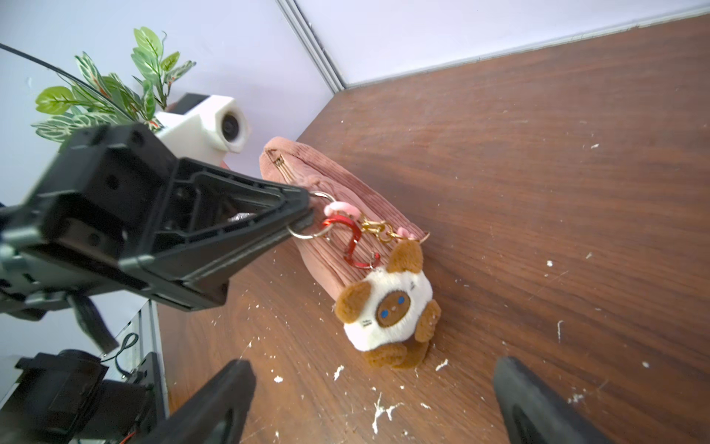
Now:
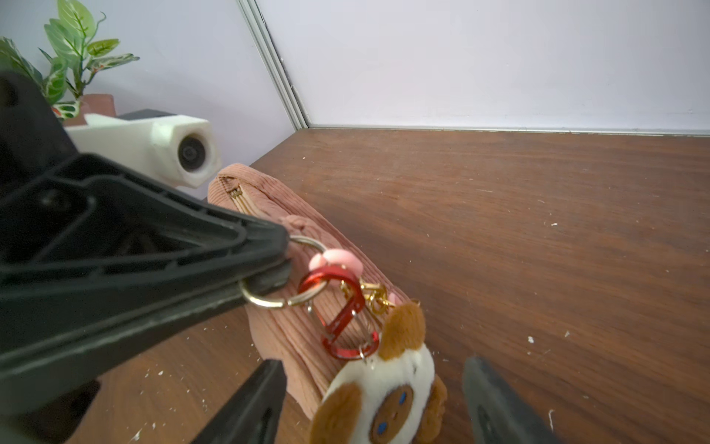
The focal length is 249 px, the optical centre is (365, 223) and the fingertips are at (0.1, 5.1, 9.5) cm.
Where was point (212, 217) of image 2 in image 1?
[262, 188]
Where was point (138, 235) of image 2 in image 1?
[222, 201]
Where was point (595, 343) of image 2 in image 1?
[618, 262]
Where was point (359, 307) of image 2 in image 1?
[358, 237]
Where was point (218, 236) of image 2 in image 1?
[269, 200]
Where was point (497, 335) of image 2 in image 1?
[517, 262]
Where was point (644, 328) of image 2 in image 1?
[681, 243]
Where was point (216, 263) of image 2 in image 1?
[273, 218]
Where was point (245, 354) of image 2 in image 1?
[310, 291]
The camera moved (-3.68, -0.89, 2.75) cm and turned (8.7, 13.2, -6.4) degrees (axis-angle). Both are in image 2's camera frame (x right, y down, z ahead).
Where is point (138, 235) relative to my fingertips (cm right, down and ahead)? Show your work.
In image 1: (222, 201)
Lens distortion: small
Without the rotation = (222, 201) rotated by (-8.7, -13.2, 6.4) degrees = (136, 216)
Parallax in y = 216 - 235 = -19 px
Pixels from centre = 216 - 223 = -7 px
Depth = (focal length × move down - pixels from centre × move ahead) / parallax = (249 × (-0.89) - (-7) × 2.75) / (-19) = (-221.61 - (-19.25)) / (-19) = -202.36 / (-19) = 10.7 cm
Right of the camera = (x - centre x) × depth / focal length = (138 - 365) × 10.7 / 249 = -9.8 cm
Down from the camera = (y - centre y) × depth / focal length = (235 - 223) × 10.7 / 249 = 0.5 cm
From the fingertips = (right, down, depth) - fingertips = (-9.8, 0.5, 10.7) - (0.1, 5.1, 9.5) = (-9.9, -4.6, 1.2) cm
If I closed now, would that point be between the fingertips? no
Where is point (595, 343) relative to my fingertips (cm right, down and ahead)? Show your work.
In image 1: (618, 262)
Lens distortion: small
Without the rotation = (618, 262) rotated by (-8.7, -13.2, 6.4) degrees = (523, 313)
Parallax in x = 523 - 595 = -72 px
Pixels from centre = 523 - 365 = 158 px
Depth = (focal length × move right - pixels from centre × move ahead) / parallax = (249 × (-3.68) - 158 × 2.75) / (-72) = (-916.32 - 434.5) / (-72) = -1350.82 / (-72) = 18.8 cm
Right of the camera ≈ 17.4 cm
Down from the camera ≈ 8.5 cm
From the fingertips = (right, down, depth) - fingertips = (17.4, 8.5, 18.8) - (0.1, 5.1, 9.5) = (17.3, 3.4, 9.3) cm
If I closed now, would that point be between the fingertips? no
